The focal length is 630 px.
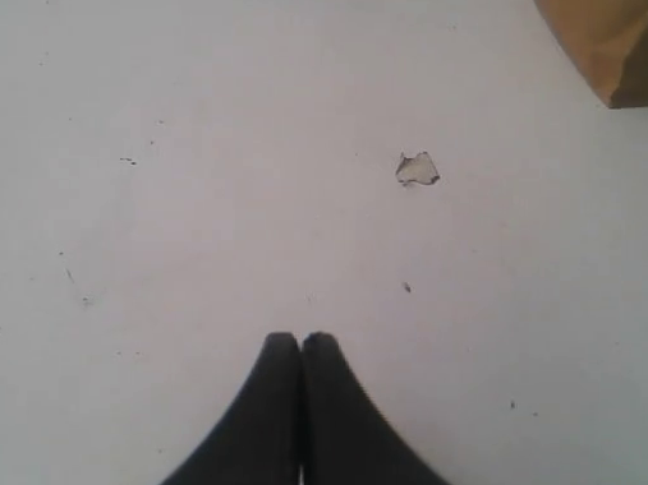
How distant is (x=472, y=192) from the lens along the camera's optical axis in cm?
30.0

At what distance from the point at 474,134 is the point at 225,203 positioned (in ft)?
0.438

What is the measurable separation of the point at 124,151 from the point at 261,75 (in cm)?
9.0

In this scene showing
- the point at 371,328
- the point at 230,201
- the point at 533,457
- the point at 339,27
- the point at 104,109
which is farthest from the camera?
the point at 339,27

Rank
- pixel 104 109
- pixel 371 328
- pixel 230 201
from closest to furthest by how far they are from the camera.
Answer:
pixel 371 328 < pixel 230 201 < pixel 104 109

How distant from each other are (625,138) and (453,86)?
91 mm

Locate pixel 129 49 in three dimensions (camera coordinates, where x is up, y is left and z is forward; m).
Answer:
(0.113, 0.113, 0.358)

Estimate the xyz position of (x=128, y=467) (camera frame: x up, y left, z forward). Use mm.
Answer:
(-75, 66, 213)

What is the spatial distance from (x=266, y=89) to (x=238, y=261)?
11.6 cm

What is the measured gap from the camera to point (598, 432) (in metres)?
0.230

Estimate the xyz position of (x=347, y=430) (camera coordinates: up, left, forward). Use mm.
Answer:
(-24, -3, 84)

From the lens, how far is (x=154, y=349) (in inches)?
9.49

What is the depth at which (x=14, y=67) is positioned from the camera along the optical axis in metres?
0.344

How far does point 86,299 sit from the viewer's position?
0.253 meters

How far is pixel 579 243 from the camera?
0.284 metres

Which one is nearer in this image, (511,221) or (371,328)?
(371,328)

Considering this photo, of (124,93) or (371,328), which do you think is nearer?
(371,328)

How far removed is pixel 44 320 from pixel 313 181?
133mm

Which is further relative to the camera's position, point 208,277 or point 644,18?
point 644,18

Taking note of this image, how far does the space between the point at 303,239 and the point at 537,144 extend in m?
0.134

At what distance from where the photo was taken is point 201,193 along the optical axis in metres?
0.292

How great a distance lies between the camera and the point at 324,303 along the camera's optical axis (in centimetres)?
25.8

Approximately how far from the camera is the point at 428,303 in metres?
0.260
